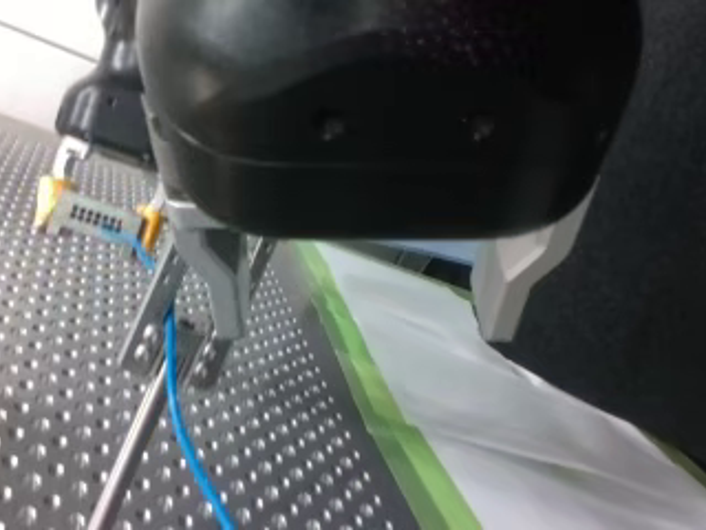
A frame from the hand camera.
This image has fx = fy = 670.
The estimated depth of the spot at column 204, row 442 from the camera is 365 mm.
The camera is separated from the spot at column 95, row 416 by 344 mm.
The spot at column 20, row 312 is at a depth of 400 mm.
